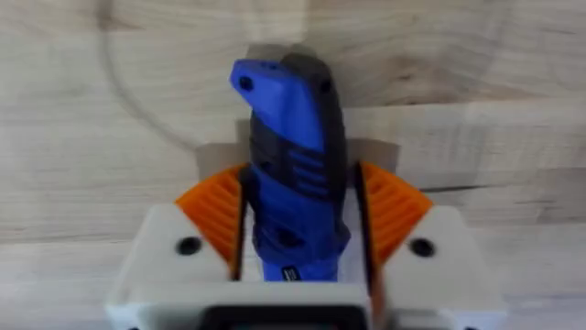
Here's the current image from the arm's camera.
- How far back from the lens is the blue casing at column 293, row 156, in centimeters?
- About 15.2 centimeters.
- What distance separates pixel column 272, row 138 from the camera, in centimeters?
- About 15.5 centimeters from the camera.
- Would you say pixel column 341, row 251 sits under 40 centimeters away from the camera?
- yes
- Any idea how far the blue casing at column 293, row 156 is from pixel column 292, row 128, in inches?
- Straight line: 0.9 inches.
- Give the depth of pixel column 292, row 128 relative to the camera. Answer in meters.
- The camera is 0.171 meters from pixel column 292, row 128.
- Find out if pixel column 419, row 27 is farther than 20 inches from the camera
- no
